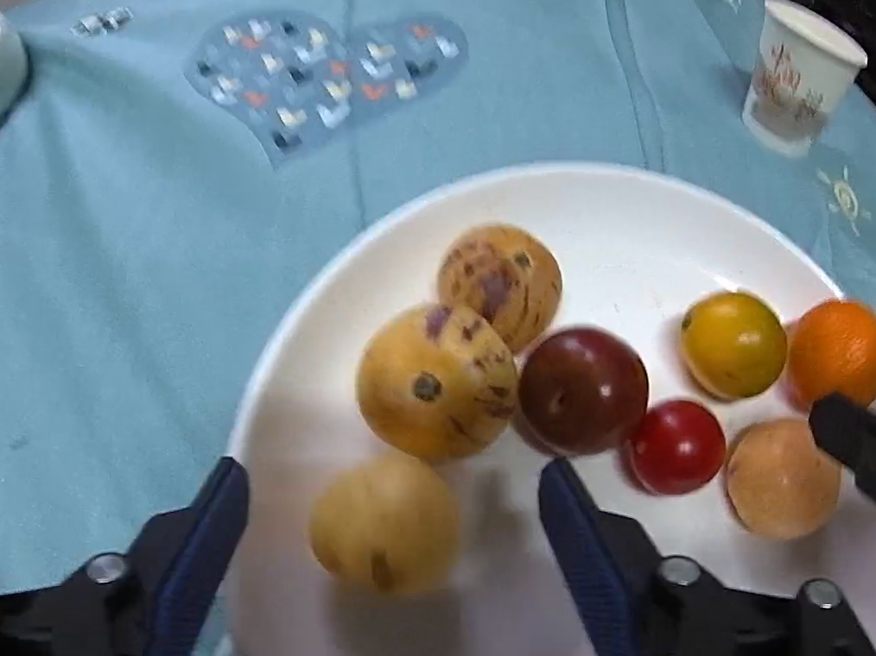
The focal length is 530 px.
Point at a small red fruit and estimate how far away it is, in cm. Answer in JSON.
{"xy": [676, 447], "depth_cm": 14.0}
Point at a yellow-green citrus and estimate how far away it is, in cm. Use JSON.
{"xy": [733, 346], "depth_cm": 14.9}
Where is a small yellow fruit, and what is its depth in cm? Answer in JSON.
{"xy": [386, 525], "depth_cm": 11.8}
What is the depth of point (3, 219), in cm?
22.8
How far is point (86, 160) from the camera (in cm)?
24.2
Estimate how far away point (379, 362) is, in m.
0.147
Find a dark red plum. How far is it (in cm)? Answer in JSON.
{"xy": [581, 389], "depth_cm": 14.1}
